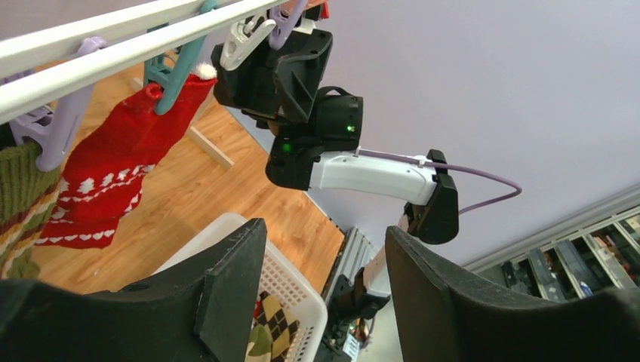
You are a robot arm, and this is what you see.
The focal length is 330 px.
Input: To place the red sock near (123,150) at the lilac plastic clip near (285,23), would a person move it down or up in the picture?
A: down B: up
Output: B
Input: Which sideways direction should the gripper take to stay clear of the lilac plastic clip near (285,23)?
A: left B: right
Output: B
Input: Toward which side of the frame must the red sock near (123,150) be moved to get to the lilac plastic clip near (285,23)? Choose left or right.
A: right B: left
Output: A
